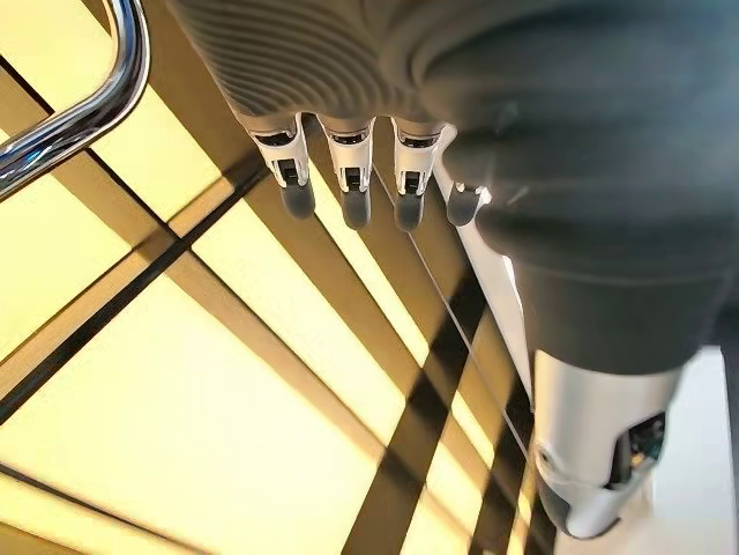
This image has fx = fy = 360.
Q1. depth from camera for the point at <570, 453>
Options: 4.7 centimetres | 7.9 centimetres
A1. 7.9 centimetres

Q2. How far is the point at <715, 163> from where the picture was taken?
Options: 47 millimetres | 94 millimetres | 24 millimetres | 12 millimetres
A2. 47 millimetres

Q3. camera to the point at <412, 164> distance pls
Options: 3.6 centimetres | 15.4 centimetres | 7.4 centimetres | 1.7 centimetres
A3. 15.4 centimetres

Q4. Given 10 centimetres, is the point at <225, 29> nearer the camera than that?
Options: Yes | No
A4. Yes

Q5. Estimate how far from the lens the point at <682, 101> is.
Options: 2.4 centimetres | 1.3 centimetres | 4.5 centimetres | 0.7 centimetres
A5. 4.5 centimetres

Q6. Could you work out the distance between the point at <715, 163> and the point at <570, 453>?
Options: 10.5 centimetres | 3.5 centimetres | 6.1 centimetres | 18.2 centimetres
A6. 6.1 centimetres

